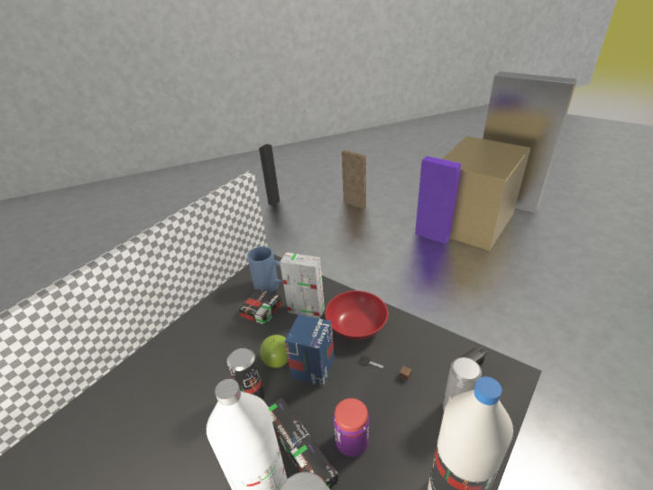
[request] distance from camera to the spot at (x=369, y=331)? Roughly is fine.
[reply] Estimated at 972 millimeters.
[request] From the camera, how far is the jar near (x=352, y=427)? Roughly is fine.
[reply] 682 millimeters or so.
[request] How much distance separates the camera from the box near (x=300, y=444)? Roughly is fine.
[reply] Looks like 728 millimeters.
[request] what depth is the can near (x=245, y=372) at
Roughly is fine.
[reply] Estimated at 761 millimeters.
[request] Work out whether the spot at (x=330, y=243) or the spot at (x=333, y=300) is the more distant one.
[reply] Farther: the spot at (x=330, y=243)
[request] What's the depth of the spot at (x=235, y=368) in this frame? Roughly is fine.
[reply] 755 millimeters.
[request] Guess how far the spot at (x=455, y=313) is from the lens. Roughly is fine.
[reply] Estimated at 2207 millimeters.
[request] Estimate how far the spot at (x=235, y=368) lies from the box near (x=300, y=444) in the physical scene. Roughly is fine.
[reply] About 181 millimeters.
